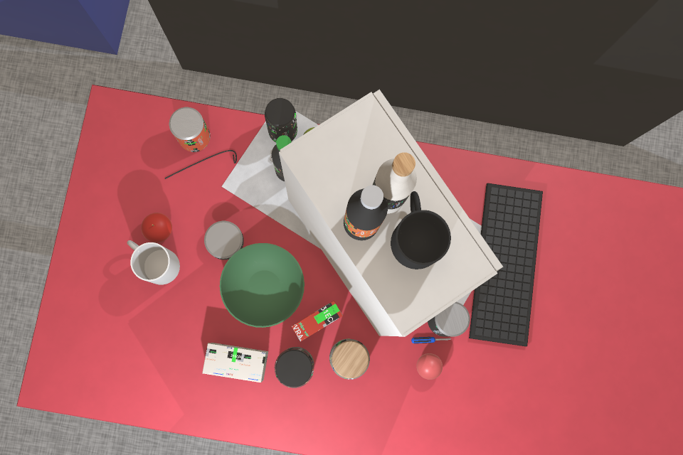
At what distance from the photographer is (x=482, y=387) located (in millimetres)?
1574

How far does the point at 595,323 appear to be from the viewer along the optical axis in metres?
1.604

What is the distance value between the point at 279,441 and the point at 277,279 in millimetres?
355

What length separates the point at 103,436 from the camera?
2.301m

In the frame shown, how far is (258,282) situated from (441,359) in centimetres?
44.3

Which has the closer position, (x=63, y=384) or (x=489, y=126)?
(x=63, y=384)

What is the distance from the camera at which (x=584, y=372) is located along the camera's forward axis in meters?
1.587

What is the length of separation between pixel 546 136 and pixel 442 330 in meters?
1.269

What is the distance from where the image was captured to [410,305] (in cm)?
116.0

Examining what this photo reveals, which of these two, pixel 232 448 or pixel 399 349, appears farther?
pixel 232 448

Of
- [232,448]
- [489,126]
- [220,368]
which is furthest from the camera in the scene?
[489,126]

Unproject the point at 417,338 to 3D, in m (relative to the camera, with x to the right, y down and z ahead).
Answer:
(0.170, 0.246, 1.574)

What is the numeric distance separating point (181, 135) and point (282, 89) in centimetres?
102.7

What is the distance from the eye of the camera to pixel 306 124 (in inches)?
64.84

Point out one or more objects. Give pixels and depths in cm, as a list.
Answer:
- mug [154,263]: 158.4 cm

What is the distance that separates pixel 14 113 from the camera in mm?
2450

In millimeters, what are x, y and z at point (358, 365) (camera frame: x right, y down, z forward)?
(35, 284, 1460)

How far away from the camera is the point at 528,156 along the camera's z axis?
8.182 ft
